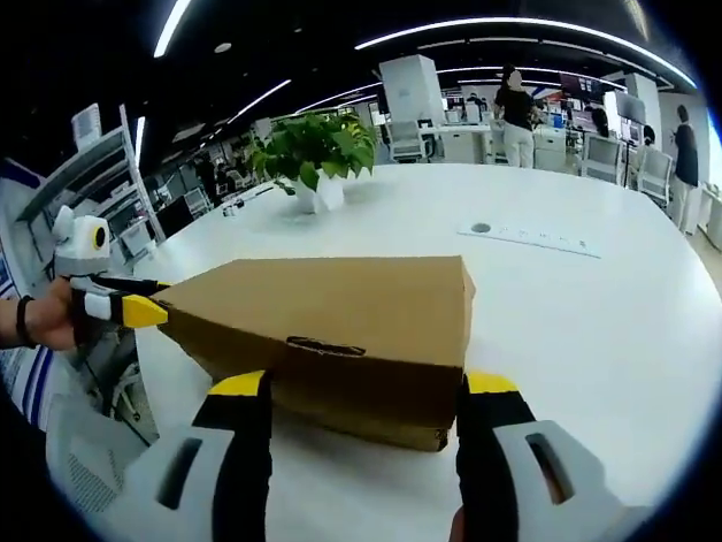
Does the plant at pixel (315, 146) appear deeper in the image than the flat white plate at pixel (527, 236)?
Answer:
yes
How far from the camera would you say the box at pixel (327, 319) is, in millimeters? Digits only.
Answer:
126
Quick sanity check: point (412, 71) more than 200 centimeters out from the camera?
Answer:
yes
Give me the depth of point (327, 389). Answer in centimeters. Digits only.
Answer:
10.7
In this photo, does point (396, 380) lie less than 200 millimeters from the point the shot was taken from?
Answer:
yes
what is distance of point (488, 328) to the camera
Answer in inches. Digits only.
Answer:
9.6
